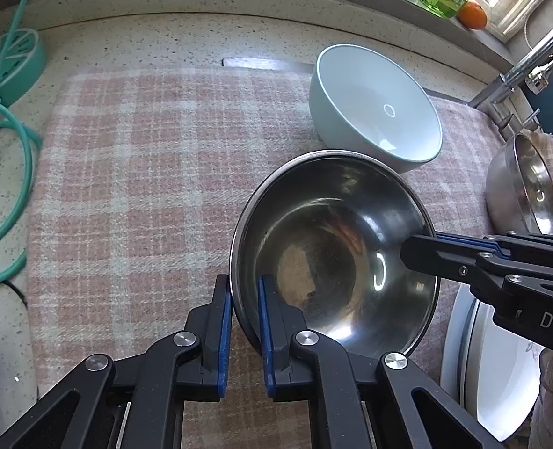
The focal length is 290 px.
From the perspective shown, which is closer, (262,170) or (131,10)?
(262,170)

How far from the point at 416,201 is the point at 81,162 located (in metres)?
0.21

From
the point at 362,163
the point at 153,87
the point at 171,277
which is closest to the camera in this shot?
the point at 362,163

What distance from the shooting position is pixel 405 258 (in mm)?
146

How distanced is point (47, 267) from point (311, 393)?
0.16 m

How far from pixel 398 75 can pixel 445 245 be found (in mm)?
158

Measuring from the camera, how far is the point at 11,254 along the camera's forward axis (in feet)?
0.50

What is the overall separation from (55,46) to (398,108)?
0.37 meters

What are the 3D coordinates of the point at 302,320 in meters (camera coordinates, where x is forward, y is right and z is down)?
(0.096, 0.009, 0.033)

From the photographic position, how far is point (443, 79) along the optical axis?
1.312 ft

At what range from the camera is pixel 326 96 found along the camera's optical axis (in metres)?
0.16

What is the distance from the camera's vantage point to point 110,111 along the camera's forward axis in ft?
0.58

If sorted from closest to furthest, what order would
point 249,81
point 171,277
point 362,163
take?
point 362,163 → point 171,277 → point 249,81

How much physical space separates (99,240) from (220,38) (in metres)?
0.26

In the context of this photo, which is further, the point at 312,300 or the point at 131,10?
the point at 131,10

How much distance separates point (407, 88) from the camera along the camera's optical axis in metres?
0.21

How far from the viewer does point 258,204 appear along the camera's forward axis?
0.395 feet

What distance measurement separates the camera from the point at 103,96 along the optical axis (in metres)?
0.18

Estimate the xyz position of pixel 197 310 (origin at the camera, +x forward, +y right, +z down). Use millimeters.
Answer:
(97, -27, 31)

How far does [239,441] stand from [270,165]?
191mm

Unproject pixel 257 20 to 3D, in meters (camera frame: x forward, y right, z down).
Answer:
(0.303, -0.018, -0.262)

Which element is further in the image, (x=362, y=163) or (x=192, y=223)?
(x=192, y=223)

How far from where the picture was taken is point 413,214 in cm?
14.6
